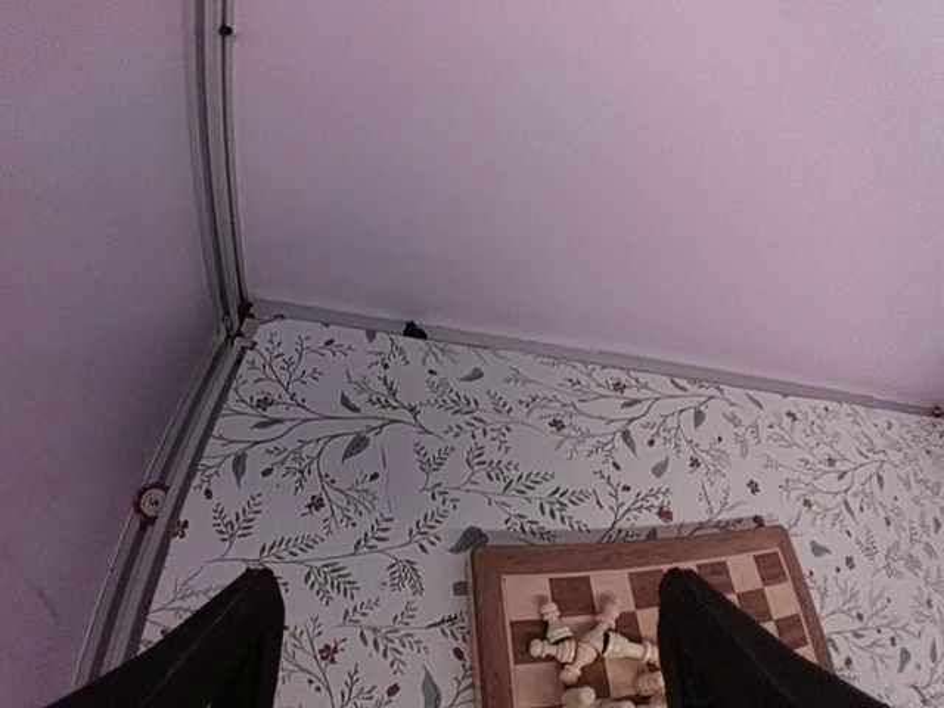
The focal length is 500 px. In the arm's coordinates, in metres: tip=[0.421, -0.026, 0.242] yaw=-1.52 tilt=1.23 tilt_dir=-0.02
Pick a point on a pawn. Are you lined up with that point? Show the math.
Pawn: at (565, 649)
Where the gripper would land if it went straight down: (396, 697)
Offset right in the picture ≈ 0.100 m
Offset up in the picture ≈ 0.029 m
Picture right, in the arm's axes = (cos(yaw), sin(yaw)) = (cos(-1.52), sin(-1.52)) = (0.051, -0.999)
Picture up, in the arm's axes = (-sin(yaw), cos(yaw)) = (0.999, 0.051)
Move = offset right * picture right + offset up * picture up = 0.100 * (0.051, -0.999) + 0.029 * (0.999, 0.051) = (0.034, -0.098) m
Target = tip + move = (0.421, -0.026) + (0.034, -0.098) = (0.455, -0.124) m
Distance to move = sqrt(0.034^2 + (-0.098)^2) = 0.104 m
Lined up (within 0.02 m)? 0.104 >= 0.02, so no
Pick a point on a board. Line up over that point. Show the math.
Board: at (752, 567)
Where the gripper would land if it went straight down: (396, 697)
Offset right in the picture ≈ 0.278 m
Offset up in the picture ≈ 0.084 m
Picture right, in the arm's axes = (cos(yaw), sin(yaw)) = (cos(-1.52), sin(-1.52)) = (0.051, -0.999)
Picture up, in the arm's axes = (-sin(yaw), cos(yaw)) = (0.999, 0.051)
Move = offset right * picture right + offset up * picture up = 0.278 * (0.051, -0.999) + 0.084 * (0.999, 0.051) = (0.098, -0.273) m
Target = tip + move = (0.421, -0.026) + (0.098, -0.273) = (0.519, -0.299) m
Distance to move = sqrt(0.098^2 + (-0.273)^2) = 0.290 m
Already lined up (within 0.02 m)? 0.290 >= 0.02, so no
